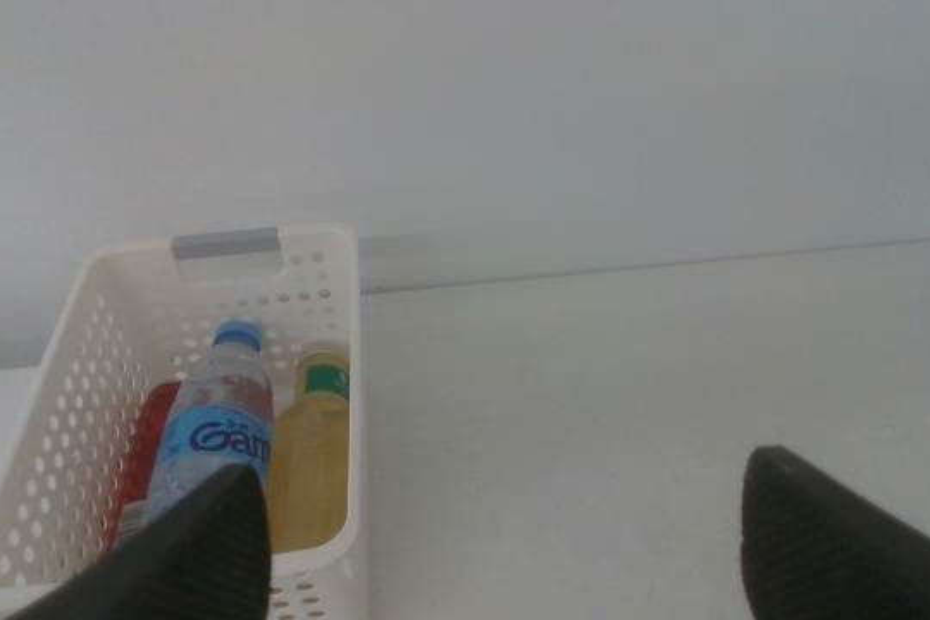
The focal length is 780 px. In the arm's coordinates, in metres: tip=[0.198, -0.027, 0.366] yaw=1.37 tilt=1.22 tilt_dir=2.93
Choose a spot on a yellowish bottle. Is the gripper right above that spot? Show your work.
Yellowish bottle: pixel (307, 465)
Going straight down, the gripper lands: below the picture
Offset right in the picture ≈ -0.120 m
Offset up in the picture ≈ 0.236 m
Picture right, in the arm's axes = (cos(yaw), sin(yaw)) = (cos(1.37), sin(1.37)) = (0.199, 0.980)
Picture up, in the arm's axes = (-sin(yaw), cos(yaw)) = (-0.980, 0.199)
Move = offset right · picture right + offset up · picture up = -0.120 · (0.199, 0.980) + 0.236 · (-0.980, 0.199) = (-0.255, -0.071) m
Goal = tip + move = (0.198, -0.027) + (-0.255, -0.071) = (-0.057, -0.098) m
Length of the move = √((-0.255)² + (-0.071)²) = 0.265 m
Lined up (within 0.02 m)? 0.265 ≥ 0.02, so no
